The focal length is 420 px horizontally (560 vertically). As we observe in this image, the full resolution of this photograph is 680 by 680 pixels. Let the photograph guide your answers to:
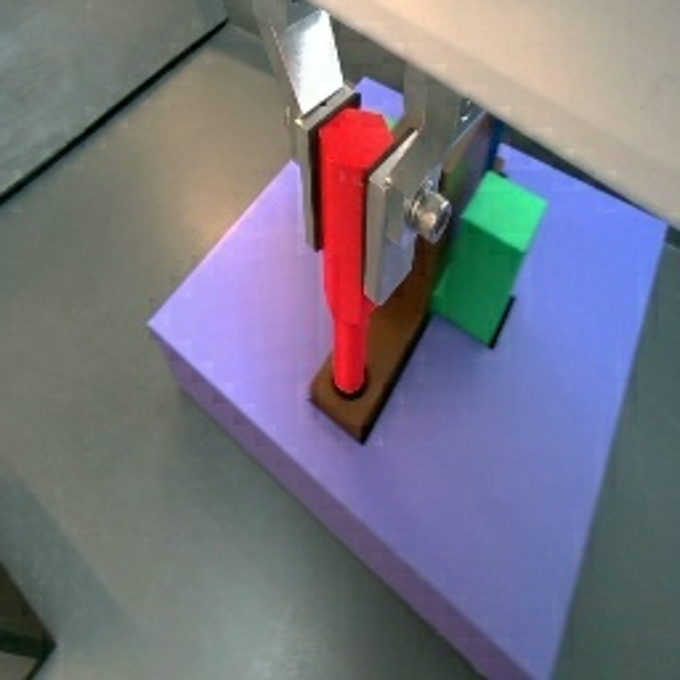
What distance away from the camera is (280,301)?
238 mm

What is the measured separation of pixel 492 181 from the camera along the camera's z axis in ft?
0.648

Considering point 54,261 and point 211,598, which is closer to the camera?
point 211,598

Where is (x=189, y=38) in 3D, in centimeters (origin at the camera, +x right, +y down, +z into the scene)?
(-15.7, -24.9, 45.3)

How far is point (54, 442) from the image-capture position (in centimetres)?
26.1

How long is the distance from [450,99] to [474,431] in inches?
5.35

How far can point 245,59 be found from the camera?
448 mm

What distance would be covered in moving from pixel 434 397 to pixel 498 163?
0.457 feet

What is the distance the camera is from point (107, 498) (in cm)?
24.5

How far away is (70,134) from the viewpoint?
384 mm

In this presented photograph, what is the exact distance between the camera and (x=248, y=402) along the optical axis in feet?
0.693

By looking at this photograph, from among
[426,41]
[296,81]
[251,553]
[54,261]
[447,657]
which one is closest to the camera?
[426,41]

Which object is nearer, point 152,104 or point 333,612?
point 333,612

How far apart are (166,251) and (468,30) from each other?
0.305 metres

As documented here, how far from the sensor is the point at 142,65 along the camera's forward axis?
424 mm

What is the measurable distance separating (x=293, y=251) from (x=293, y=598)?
5.88 inches

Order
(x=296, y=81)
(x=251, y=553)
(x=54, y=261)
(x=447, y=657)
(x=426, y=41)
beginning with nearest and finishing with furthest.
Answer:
(x=426, y=41), (x=296, y=81), (x=447, y=657), (x=251, y=553), (x=54, y=261)

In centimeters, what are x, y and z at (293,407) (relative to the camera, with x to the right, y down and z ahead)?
(-2.0, 2.6, 21.0)

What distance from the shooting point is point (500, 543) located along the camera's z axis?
0.179 m

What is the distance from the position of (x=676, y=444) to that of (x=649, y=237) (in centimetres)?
9.8

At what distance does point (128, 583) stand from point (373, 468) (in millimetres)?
145

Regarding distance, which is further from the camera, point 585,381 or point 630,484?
point 630,484

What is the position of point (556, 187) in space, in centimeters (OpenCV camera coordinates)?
(15.0, -7.7, 27.6)
